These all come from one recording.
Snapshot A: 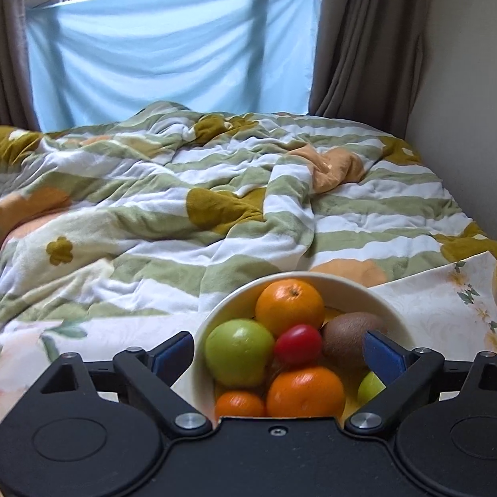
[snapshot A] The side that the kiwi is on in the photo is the right.
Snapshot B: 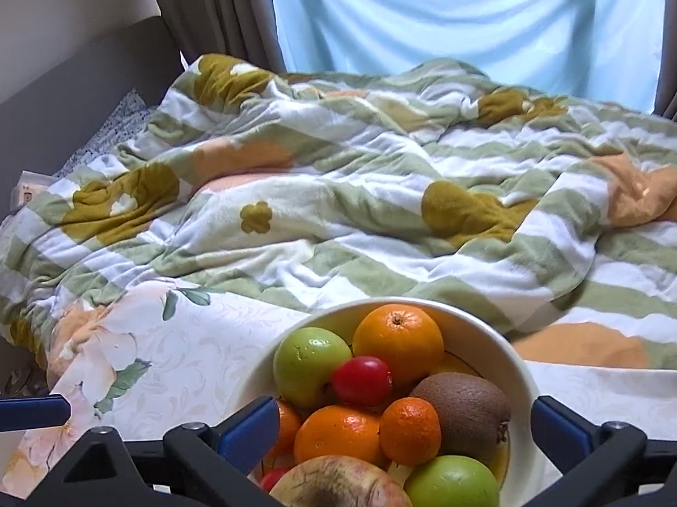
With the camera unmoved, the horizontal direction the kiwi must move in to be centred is left.
